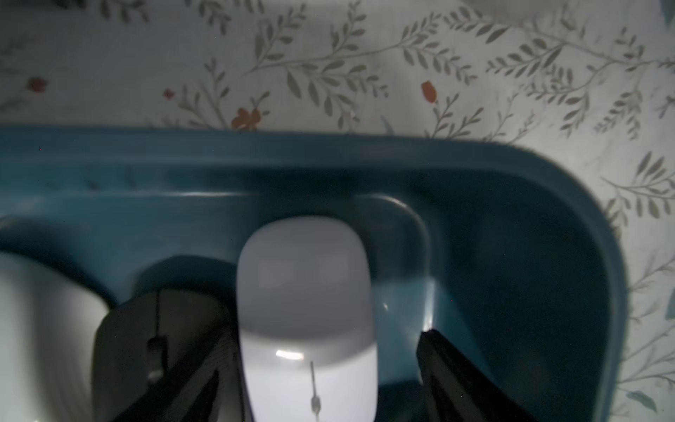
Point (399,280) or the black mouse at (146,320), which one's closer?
the black mouse at (146,320)
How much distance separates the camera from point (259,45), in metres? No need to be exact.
0.10 m, roughly.
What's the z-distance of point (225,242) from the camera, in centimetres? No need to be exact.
Approximately 11 cm.
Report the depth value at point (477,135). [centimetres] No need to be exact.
Depth: 12 cm.
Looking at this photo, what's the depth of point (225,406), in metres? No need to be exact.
Approximately 0.09 m.
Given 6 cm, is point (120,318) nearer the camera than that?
nope
